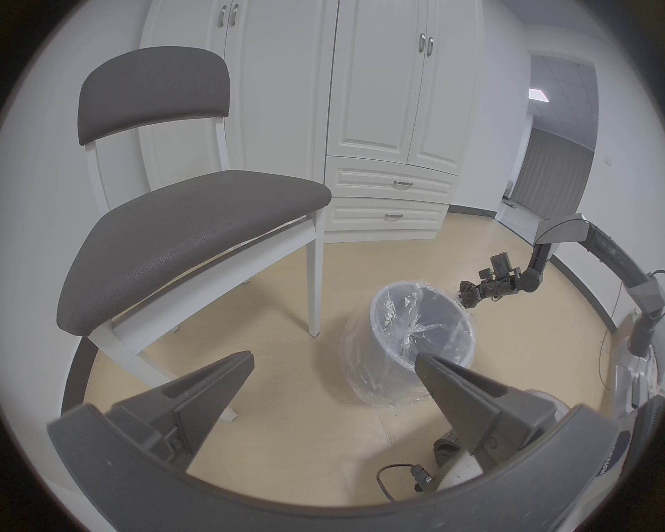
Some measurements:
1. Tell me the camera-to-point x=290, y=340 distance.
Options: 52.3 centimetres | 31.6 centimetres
52.3 centimetres
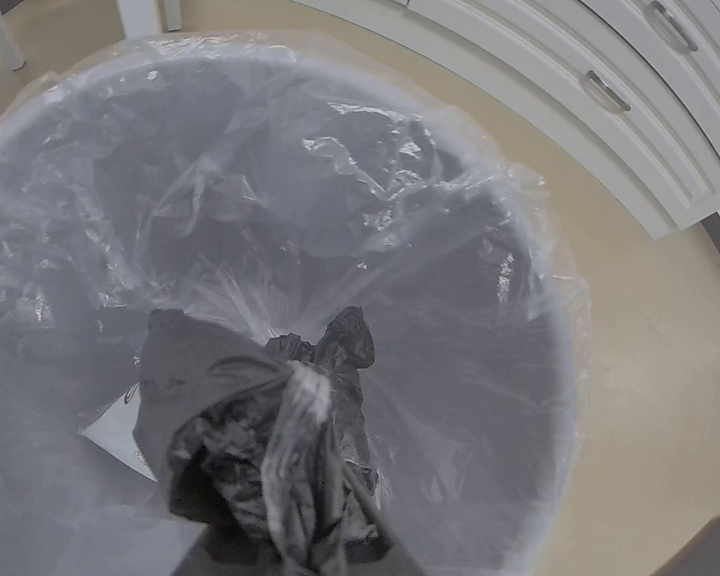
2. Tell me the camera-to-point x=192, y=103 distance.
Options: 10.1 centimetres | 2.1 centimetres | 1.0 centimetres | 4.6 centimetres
10.1 centimetres
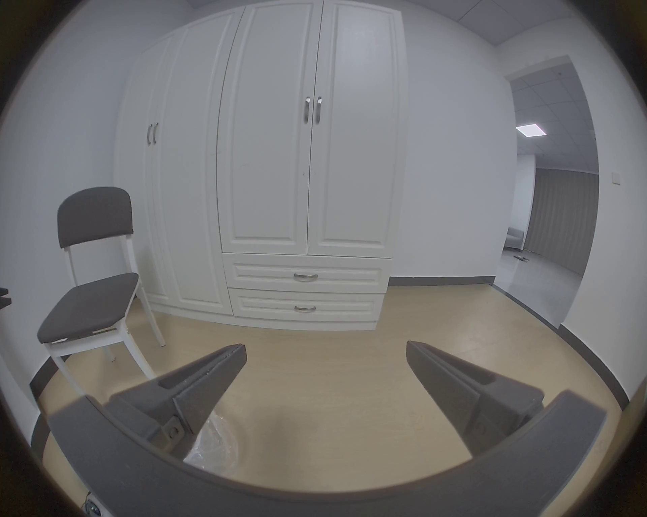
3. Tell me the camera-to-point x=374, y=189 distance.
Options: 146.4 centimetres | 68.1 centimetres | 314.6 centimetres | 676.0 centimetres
68.1 centimetres
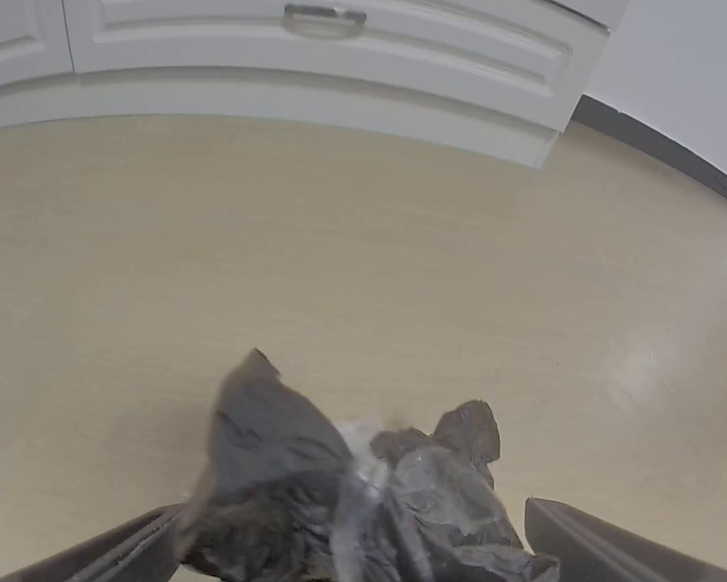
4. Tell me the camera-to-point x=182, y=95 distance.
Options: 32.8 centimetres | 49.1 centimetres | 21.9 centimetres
49.1 centimetres
